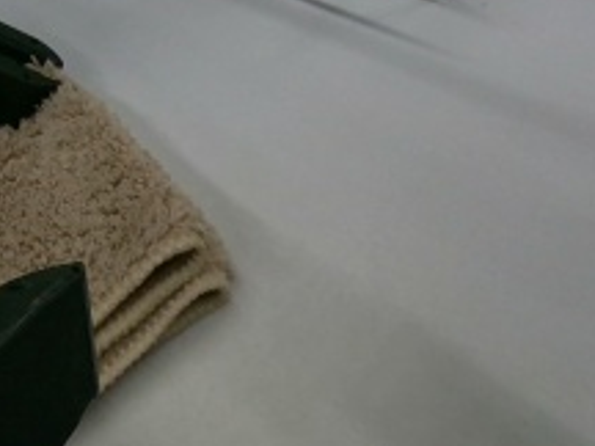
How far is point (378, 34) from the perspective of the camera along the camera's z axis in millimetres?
219

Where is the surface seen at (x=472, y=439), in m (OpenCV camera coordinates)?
(0.040, 0.050, 0.135)

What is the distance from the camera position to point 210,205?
0.616ft

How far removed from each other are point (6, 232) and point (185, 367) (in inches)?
2.65

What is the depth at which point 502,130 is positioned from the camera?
0.184m

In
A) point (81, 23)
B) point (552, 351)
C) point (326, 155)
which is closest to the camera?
point (552, 351)

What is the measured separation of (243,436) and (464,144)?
10.7cm

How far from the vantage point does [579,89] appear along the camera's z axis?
18.8cm

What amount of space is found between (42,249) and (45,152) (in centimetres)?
3.8

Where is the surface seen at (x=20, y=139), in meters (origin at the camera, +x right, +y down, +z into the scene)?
(-0.090, -0.027, 0.197)

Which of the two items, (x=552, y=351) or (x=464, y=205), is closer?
(x=552, y=351)

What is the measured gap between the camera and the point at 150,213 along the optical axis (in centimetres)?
16.8

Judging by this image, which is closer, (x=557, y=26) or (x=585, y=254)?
(x=585, y=254)

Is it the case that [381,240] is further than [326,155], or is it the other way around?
[326,155]

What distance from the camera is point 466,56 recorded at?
0.673 ft

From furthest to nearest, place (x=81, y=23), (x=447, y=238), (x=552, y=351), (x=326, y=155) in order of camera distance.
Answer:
(x=81, y=23) → (x=326, y=155) → (x=447, y=238) → (x=552, y=351)

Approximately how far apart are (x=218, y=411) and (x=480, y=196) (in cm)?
9.4

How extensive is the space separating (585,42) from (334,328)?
0.428ft

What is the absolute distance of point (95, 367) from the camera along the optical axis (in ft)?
0.299

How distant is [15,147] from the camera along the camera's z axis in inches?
7.69

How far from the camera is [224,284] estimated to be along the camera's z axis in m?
0.161

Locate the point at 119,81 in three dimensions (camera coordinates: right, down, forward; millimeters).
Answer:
(-67, -54, 231)

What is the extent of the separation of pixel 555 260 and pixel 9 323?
132 mm
